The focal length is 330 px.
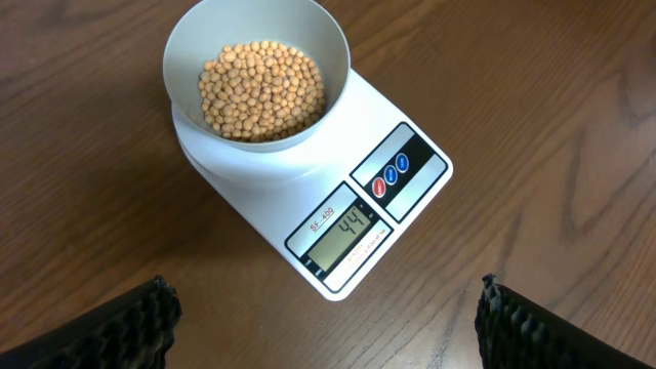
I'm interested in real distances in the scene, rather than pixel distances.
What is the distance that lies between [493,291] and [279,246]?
17.0 centimetres

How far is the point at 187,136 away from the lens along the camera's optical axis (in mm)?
228

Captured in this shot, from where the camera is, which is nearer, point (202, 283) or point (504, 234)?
point (202, 283)

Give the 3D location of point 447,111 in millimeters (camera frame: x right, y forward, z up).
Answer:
(108, 311, 69)

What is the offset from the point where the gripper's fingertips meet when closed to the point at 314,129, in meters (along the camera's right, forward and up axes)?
(-0.010, 0.118, 0.069)

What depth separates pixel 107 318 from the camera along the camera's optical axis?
7.2cm

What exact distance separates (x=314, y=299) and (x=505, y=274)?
0.159m

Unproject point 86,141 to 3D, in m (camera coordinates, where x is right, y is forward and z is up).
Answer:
(-0.205, 0.276, 0.036)

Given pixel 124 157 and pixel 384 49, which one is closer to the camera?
pixel 124 157

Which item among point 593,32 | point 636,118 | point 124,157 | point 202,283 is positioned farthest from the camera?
point 593,32

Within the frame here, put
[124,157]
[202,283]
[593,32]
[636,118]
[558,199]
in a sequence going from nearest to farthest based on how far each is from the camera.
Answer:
[202,283], [124,157], [558,199], [636,118], [593,32]

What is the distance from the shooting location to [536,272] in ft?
0.904

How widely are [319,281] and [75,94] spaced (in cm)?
26.4

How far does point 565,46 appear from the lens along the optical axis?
0.343 meters

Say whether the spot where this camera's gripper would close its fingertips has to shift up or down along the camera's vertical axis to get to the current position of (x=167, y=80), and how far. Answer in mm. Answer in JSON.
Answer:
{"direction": "up", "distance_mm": 98}

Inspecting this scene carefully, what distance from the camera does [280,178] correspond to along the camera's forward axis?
24.6 cm

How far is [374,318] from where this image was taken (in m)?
0.256

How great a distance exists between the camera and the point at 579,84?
33.1 centimetres

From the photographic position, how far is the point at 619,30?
0.354 meters

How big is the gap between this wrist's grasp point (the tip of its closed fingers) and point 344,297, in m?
0.172

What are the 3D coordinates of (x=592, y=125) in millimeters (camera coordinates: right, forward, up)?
(254, 319, 57)

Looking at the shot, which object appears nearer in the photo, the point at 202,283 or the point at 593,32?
the point at 202,283

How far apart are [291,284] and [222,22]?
0.660ft

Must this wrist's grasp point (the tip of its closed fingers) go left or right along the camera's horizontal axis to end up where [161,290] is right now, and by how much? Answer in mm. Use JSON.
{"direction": "left", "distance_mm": 47}

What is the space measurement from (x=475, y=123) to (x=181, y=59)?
0.252 metres

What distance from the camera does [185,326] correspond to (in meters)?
0.243

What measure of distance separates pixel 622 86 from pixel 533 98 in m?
0.101
